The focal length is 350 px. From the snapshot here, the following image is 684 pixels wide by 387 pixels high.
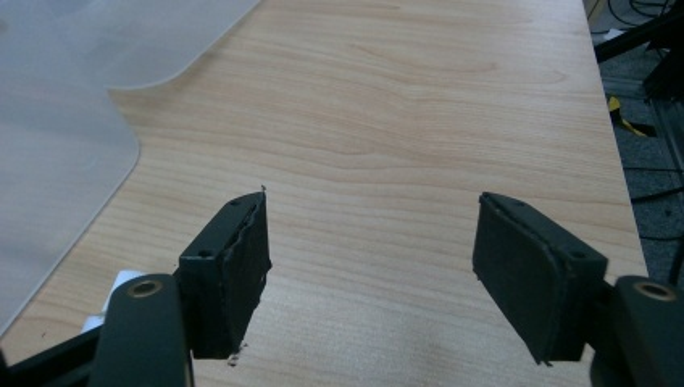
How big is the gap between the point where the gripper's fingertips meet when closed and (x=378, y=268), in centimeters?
4.8

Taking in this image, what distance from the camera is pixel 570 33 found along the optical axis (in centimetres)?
25.1

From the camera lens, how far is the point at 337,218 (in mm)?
167

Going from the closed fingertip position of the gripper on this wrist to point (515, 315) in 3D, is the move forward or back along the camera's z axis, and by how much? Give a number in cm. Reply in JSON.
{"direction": "back", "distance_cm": 3.0}

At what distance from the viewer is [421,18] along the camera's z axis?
0.268 metres

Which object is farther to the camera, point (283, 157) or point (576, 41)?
point (576, 41)

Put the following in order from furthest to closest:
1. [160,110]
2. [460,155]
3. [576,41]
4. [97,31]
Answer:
[97,31]
[576,41]
[160,110]
[460,155]

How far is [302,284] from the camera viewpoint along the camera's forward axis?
14.9 cm

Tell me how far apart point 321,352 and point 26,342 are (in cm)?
11.8

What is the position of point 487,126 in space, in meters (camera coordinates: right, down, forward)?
(0.083, -0.038, 0.199)

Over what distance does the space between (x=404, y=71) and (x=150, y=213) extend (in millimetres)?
173

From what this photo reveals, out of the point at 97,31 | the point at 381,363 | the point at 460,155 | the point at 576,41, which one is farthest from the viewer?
the point at 97,31

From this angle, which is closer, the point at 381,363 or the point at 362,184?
the point at 381,363

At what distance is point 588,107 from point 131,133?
26.2 centimetres

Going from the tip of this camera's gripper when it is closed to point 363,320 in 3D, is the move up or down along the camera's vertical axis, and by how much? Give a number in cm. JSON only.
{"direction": "down", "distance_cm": 4.4}

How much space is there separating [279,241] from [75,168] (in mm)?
103

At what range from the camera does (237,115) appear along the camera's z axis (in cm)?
21.1

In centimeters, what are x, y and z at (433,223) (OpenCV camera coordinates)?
(4.3, 1.4, 16.4)

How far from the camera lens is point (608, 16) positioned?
143.7cm

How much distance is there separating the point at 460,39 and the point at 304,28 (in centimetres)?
11.5

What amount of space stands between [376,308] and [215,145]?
4.92 inches

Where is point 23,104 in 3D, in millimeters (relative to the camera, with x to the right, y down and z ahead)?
(-123, -34, 135)

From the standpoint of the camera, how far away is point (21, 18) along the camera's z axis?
0.127m

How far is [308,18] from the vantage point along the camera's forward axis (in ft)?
0.889

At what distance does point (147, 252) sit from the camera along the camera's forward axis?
0.160 meters

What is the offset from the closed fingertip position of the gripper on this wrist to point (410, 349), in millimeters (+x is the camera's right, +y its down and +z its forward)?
(17, 53, 20)
